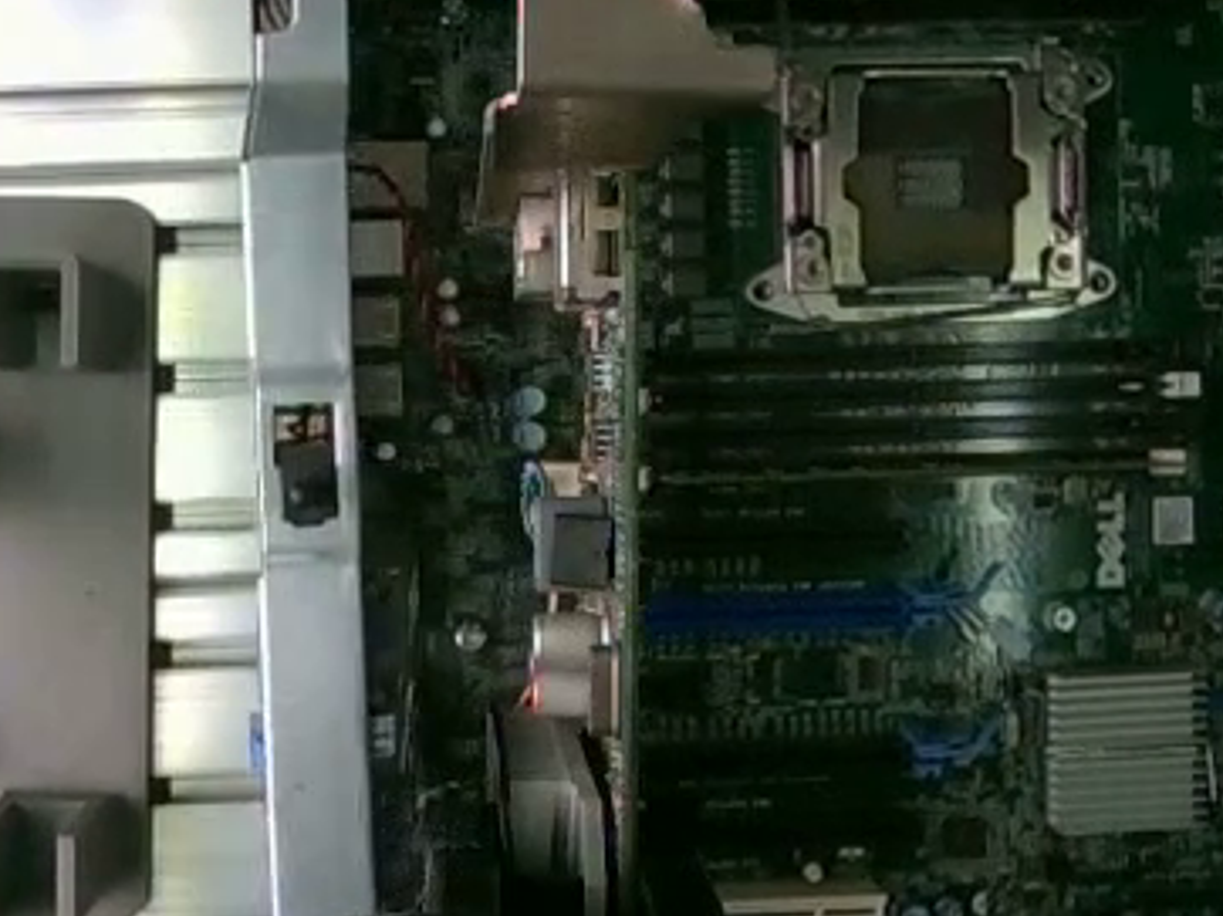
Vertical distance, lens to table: 378 millimeters.
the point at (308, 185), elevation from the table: 164 millimeters.
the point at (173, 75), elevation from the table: 0 millimeters.
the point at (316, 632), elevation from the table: 164 millimeters.
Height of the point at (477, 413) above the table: 15 millimeters.
